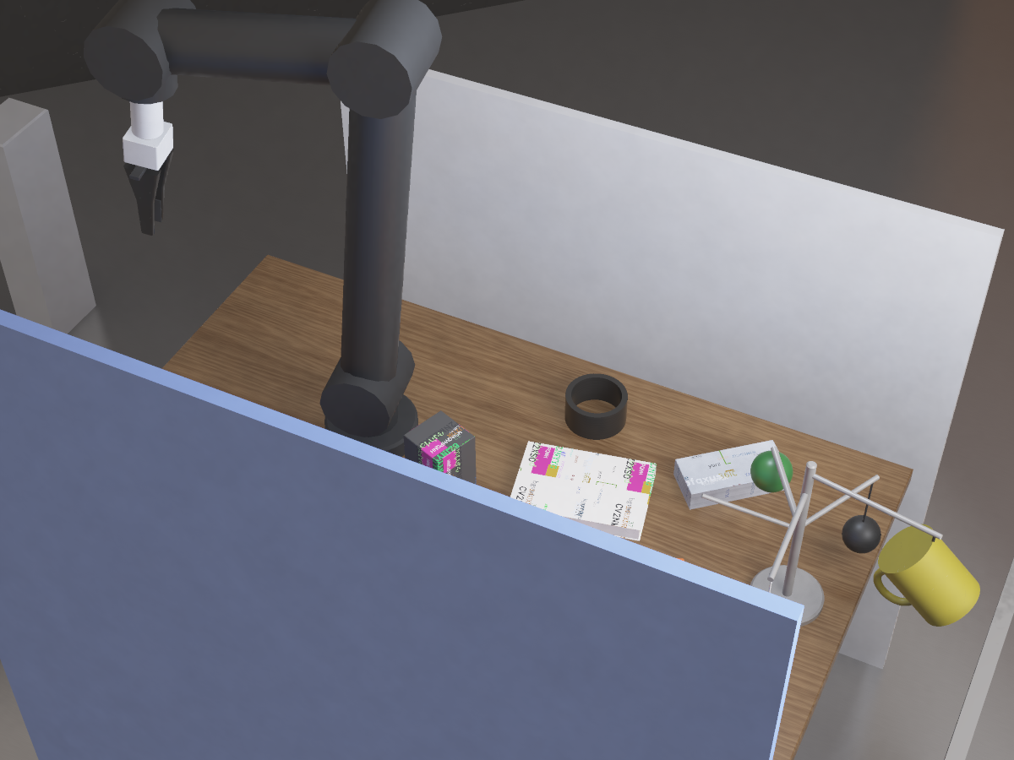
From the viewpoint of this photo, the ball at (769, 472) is 2.12 m away.
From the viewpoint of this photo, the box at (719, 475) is 2.29 m away.
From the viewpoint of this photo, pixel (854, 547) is 2.15 m away.
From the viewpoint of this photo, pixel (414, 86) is 1.88 m away.
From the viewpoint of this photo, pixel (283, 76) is 1.93 m away.
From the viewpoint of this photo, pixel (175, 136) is 4.38 m away.
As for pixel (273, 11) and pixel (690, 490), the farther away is pixel (273, 11).
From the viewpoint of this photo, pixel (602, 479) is 2.30 m away.
